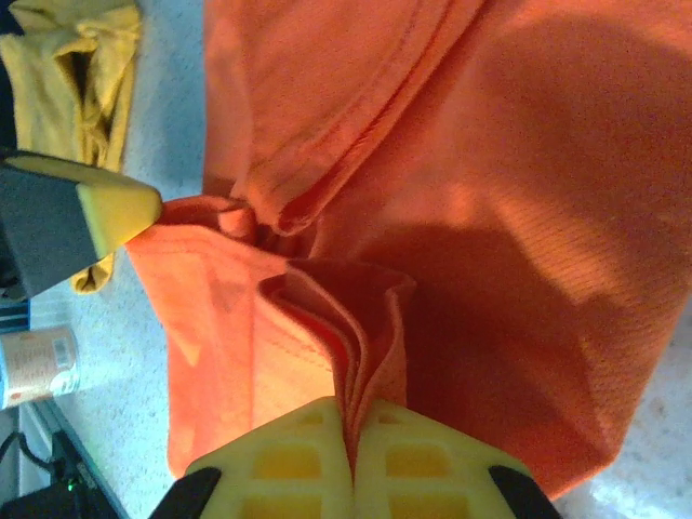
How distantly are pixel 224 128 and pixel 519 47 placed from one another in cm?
15.1

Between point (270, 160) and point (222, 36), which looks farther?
point (222, 36)

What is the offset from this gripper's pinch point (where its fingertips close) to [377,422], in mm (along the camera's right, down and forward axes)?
(4, -5, -14)

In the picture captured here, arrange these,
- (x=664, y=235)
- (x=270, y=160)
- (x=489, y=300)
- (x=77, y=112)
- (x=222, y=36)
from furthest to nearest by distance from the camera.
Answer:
(x=77, y=112) → (x=222, y=36) → (x=270, y=160) → (x=489, y=300) → (x=664, y=235)

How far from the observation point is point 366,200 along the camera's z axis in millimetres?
160

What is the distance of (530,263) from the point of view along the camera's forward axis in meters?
0.123

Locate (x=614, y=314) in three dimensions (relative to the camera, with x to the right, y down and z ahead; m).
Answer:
(0.070, 0.013, 0.111)

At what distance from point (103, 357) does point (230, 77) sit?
309mm

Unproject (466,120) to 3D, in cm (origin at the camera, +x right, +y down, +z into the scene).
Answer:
(3.7, -4.5, 13.2)

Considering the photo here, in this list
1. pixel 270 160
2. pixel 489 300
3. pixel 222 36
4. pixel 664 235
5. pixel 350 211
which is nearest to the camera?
pixel 664 235

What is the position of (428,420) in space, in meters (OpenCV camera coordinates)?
(0.015, 0.029, 0.079)

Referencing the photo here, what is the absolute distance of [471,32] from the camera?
0.131 metres

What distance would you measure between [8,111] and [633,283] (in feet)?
2.372

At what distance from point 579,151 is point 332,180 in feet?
0.282

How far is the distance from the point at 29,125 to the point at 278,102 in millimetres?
384

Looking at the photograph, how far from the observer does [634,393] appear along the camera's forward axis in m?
0.109

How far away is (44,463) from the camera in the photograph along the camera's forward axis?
480mm

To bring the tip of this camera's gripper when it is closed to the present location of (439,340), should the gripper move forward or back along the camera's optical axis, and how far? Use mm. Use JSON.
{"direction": "forward", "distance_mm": 45}

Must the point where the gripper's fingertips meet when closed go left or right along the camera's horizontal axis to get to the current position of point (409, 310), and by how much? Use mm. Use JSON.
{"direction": "right", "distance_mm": 19}

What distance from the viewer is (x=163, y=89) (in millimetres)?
287

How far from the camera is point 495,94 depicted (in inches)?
4.97

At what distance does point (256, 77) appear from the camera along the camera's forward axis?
0.193m

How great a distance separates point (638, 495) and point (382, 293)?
3.56 inches

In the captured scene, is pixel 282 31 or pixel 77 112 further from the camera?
pixel 77 112

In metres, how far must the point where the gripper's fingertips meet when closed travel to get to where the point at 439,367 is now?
0.051

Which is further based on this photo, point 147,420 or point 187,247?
point 147,420

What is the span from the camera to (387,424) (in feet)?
0.257
